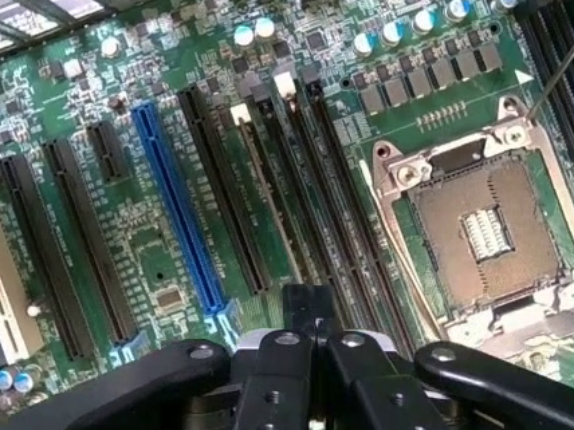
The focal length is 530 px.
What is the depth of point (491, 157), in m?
0.217
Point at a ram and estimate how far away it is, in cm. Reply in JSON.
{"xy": [266, 185], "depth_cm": 22.0}
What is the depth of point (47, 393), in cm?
22.6
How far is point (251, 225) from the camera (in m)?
0.222
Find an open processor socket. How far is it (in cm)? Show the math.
Position in the image: (484, 227)
Endpoints: (454, 141), (529, 344)
Span in the image = √((529 − 454)² + (344 − 141)²) = 216 px
Real span ≈ 8.6 cm
Depth = focal length × real span ÷ span in the image = 530 × 8.6 ÷ 216 = 21.1 cm
